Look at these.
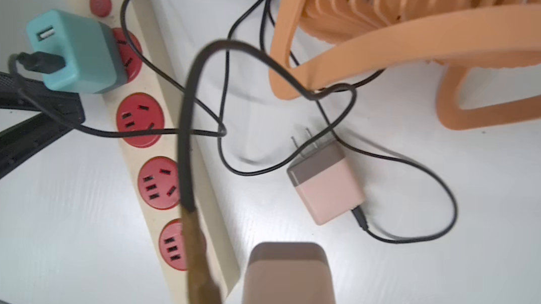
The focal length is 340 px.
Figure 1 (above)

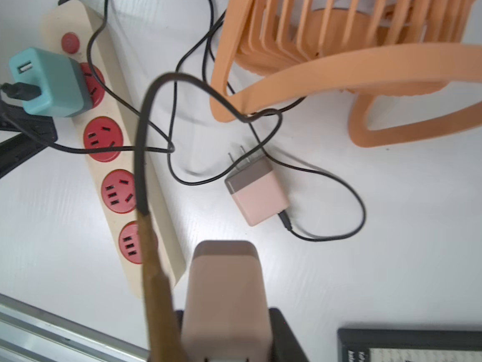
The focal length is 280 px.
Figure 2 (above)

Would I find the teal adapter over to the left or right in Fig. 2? left
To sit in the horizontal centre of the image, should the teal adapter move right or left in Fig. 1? right
